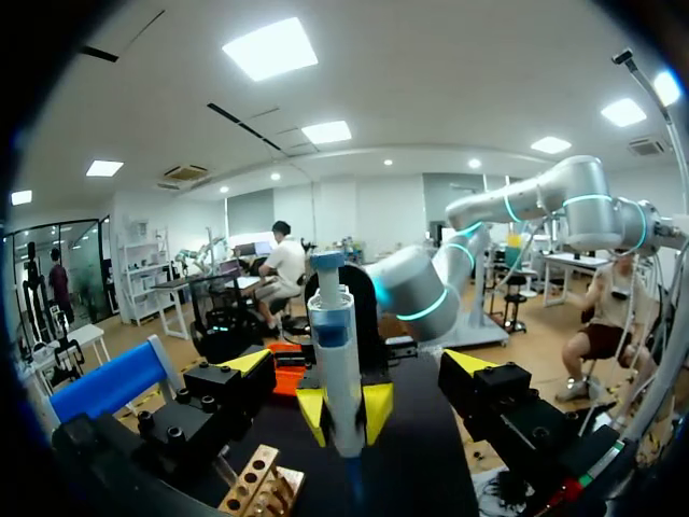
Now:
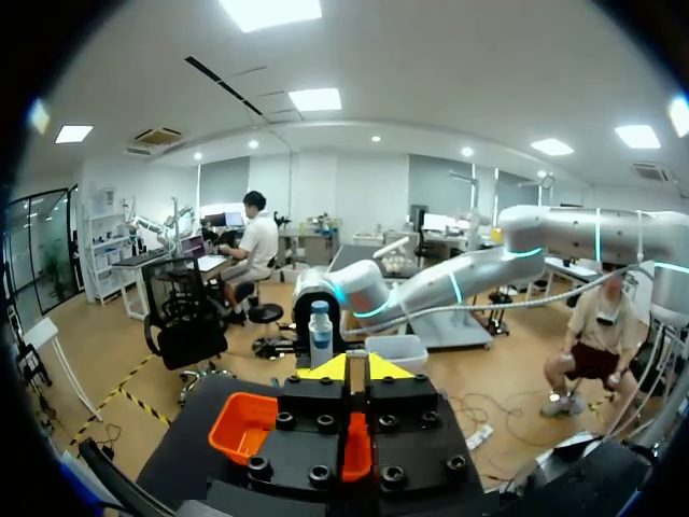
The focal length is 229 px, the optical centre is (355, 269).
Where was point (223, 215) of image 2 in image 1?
[252, 245]
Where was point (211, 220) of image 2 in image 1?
[241, 249]
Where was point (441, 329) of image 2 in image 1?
[458, 330]
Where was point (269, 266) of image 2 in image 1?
[299, 284]
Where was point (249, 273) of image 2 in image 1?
[280, 290]
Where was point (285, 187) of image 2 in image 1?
[309, 215]
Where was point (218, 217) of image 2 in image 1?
[247, 246]
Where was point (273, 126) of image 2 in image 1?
[293, 159]
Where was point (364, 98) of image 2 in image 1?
[370, 127]
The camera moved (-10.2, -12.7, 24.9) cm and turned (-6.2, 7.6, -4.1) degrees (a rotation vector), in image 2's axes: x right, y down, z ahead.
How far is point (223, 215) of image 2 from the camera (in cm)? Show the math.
Same point in image 1: (252, 245)
Lens distortion: too large to triangulate
Depth ≈ 484.6 cm
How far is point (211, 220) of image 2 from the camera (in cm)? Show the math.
Same point in image 1: (241, 249)
Lens distortion: too large to triangulate
Depth ≈ 468.1 cm
